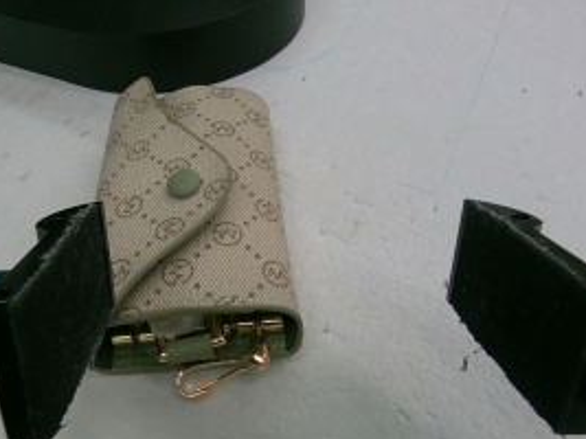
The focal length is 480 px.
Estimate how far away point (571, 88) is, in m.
0.21
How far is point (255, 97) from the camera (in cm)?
18.7
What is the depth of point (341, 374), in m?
0.13
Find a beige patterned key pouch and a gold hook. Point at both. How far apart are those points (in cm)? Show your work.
Beige patterned key pouch: pixel (207, 312), depth ≈ 12.3 cm
Gold hook: pixel (255, 361), depth ≈ 13.3 cm
Offset in the image plane ≈ 1.9 cm
Depth offset = 13.3 - 12.3 = 1.0 cm
Distance = √(offset in the image plane² + depth offset²) = √(1.9² + 1.0²) = 2.1 cm
